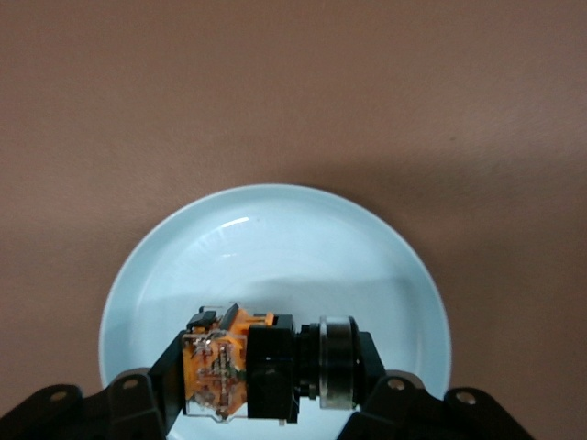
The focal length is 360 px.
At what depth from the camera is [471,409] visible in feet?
0.321

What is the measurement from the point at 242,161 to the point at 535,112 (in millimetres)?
164

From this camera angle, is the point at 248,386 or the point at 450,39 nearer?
the point at 248,386

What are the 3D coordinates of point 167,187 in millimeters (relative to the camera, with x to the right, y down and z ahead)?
(-72, -20, 199)

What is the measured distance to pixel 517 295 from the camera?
204 millimetres

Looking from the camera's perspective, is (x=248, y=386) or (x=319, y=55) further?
(x=319, y=55)

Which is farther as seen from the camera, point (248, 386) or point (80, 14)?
point (80, 14)

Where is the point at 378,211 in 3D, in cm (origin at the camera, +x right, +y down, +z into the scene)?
(4.6, -0.7, 20.0)

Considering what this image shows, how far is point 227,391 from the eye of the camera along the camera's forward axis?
12.9 cm

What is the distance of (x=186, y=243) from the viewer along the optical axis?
19.1 centimetres

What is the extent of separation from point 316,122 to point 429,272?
0.107 metres

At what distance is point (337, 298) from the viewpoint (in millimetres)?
198

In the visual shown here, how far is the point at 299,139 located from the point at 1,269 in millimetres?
188

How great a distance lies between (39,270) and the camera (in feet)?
0.671

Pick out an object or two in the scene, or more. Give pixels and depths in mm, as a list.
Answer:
- blue plate [275, 248]: 195 mm

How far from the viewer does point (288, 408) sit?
0.418ft

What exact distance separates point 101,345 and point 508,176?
0.785ft

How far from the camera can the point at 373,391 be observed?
109 mm
